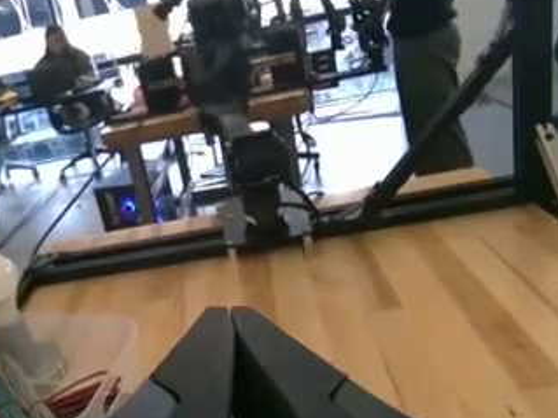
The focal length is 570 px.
- the point at <69, 417> camera distance: 0.480 m
- the point at <72, 326> camera range: 0.557 m
- the point at <51, 58> / the point at <72, 326> distance: 3.721 m
- distance between the point at <118, 188> and the point at <256, 326>: 2.592 m
- measured depth of the point at <439, 264>: 0.710 m
- camera range to the point at <284, 320>: 0.634 m
- the point at <256, 326> depth from viewpoint: 0.096 m
- the point at <118, 188> depth: 2.575 m
